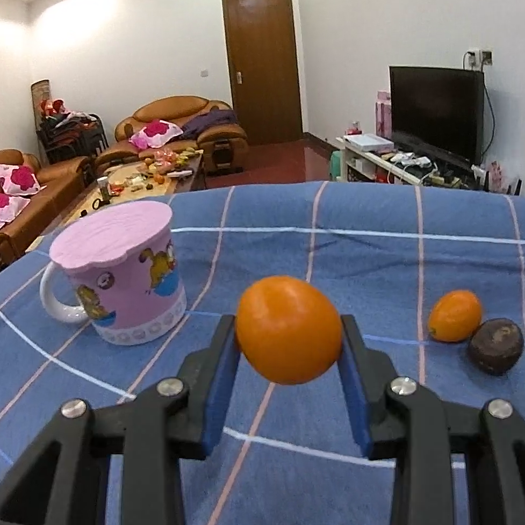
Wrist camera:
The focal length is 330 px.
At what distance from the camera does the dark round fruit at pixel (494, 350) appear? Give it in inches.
Somewhere near 6.6 inches.

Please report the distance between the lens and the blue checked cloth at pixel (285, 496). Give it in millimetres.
123 millimetres, roughly.

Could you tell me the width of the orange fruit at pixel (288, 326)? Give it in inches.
Maybe 1.5 inches.

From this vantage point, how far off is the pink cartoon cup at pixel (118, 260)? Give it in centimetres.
Maybe 18.4 centimetres.

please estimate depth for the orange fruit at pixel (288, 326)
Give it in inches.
Roughly 3.8 inches.

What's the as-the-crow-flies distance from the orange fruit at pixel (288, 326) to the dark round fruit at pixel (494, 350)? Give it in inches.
Close to 6.0 inches.

